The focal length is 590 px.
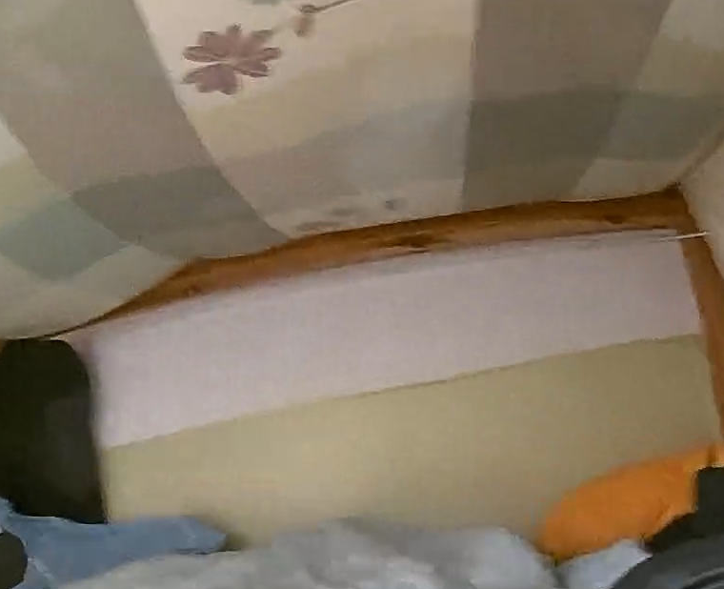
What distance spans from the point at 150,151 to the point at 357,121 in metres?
0.281

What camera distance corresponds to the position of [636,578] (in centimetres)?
28.1

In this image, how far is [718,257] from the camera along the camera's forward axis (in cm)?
106.1

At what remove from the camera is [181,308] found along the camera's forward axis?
53.10 inches

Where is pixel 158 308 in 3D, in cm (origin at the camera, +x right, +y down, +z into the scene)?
(-48.9, 1.3, 135.5)

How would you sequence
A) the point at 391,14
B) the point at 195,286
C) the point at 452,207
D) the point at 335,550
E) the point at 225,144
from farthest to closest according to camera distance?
1. the point at 195,286
2. the point at 452,207
3. the point at 335,550
4. the point at 225,144
5. the point at 391,14

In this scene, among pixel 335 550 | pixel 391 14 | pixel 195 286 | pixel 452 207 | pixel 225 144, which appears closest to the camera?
pixel 391 14

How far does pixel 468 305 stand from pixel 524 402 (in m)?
0.245

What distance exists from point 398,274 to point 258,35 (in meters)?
0.773

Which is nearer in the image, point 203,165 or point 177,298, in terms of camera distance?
point 203,165

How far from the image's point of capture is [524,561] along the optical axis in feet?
2.697

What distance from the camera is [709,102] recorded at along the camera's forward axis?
31.73 inches

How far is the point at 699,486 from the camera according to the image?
2.061ft

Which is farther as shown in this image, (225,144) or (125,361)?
(125,361)

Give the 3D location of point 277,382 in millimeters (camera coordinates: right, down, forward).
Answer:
(-186, 185, 1269)

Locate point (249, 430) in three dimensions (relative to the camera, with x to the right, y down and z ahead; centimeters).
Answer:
(-25.2, 28.3, 124.3)

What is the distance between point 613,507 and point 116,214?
39.07 inches

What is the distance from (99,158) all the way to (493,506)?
0.970 metres

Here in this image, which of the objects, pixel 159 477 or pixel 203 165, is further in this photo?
pixel 159 477

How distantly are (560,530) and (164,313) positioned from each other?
100.1 centimetres

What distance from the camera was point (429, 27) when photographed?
633 millimetres

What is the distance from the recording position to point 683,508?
866mm

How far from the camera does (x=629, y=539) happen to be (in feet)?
2.745
